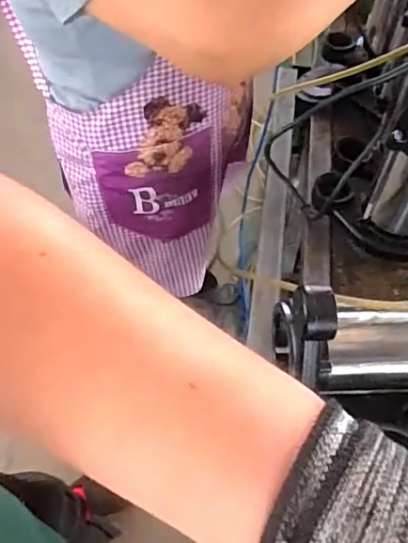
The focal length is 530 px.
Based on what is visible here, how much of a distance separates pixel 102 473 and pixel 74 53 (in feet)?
1.855

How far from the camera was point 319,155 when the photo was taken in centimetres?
85.2

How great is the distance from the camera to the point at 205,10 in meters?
0.419

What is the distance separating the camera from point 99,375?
0.169 metres

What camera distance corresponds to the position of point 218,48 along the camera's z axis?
0.459m

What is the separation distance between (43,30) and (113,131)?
0.518 ft

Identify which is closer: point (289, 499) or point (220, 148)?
point (289, 499)

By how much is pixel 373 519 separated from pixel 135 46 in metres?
0.578

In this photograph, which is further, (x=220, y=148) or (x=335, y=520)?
(x=220, y=148)

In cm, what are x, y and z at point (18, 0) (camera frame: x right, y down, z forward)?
(-21.9, -32.1, 57.6)

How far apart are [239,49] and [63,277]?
1.153 ft

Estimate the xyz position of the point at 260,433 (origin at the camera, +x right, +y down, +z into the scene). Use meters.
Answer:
(0.015, 0.043, 0.152)

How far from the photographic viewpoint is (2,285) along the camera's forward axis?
18.6 cm

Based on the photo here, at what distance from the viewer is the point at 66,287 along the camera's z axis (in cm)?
18.5

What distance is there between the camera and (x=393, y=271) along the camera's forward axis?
2.418 feet

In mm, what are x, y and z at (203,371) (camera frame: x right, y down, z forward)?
(0, 29, 162)

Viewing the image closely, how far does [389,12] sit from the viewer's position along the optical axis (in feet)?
2.699

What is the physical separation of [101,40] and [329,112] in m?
0.468

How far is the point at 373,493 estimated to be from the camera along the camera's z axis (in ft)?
0.454

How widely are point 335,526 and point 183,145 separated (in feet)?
2.147
